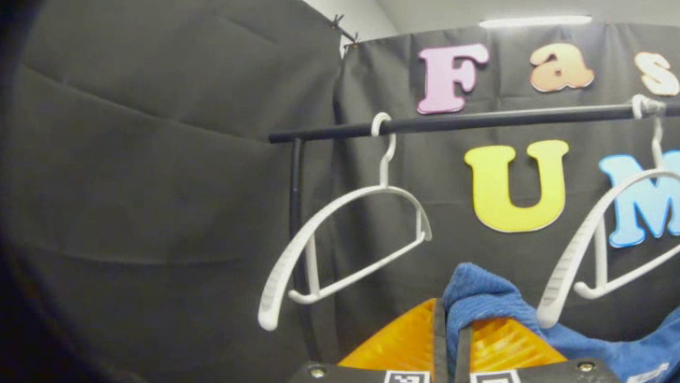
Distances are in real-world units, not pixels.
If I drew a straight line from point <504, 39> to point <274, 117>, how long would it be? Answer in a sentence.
Measured in 3D, the distance from point <504, 39> to point <274, 117> is 910mm.
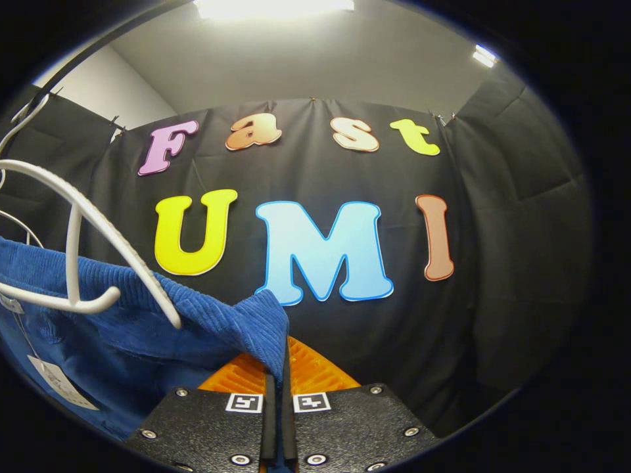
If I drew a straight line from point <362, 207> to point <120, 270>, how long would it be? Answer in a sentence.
Measured in 3D, the distance from point <362, 207> to point <120, 270> is 570mm.
